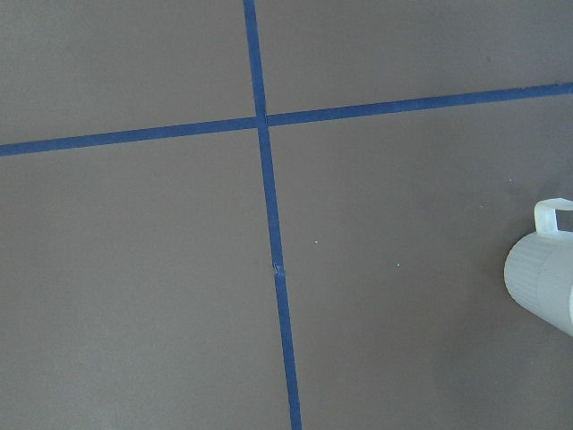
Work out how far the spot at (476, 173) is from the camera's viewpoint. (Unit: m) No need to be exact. It's about 0.37 m away.
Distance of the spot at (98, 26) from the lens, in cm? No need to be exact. Somewhere near 37 cm.
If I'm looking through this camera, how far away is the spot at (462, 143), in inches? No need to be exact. The depth is 15 in.
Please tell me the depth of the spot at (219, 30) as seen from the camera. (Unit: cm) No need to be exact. Approximately 37 cm.
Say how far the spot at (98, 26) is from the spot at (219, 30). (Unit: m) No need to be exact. ~0.11 m
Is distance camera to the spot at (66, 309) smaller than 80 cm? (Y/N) Y.
